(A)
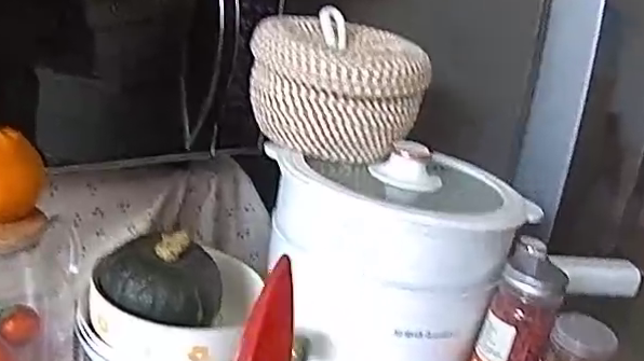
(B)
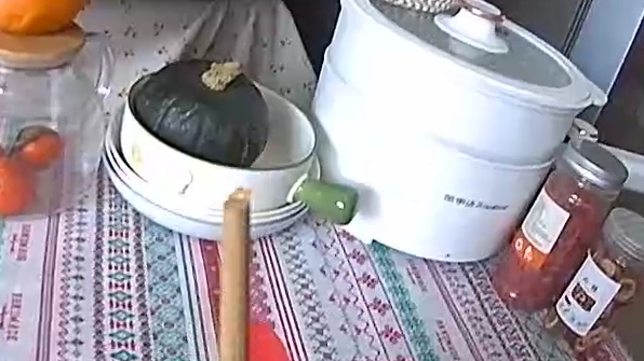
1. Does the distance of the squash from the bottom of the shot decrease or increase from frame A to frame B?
increase
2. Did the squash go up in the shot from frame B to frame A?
no
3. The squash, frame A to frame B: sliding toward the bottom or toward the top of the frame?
toward the top
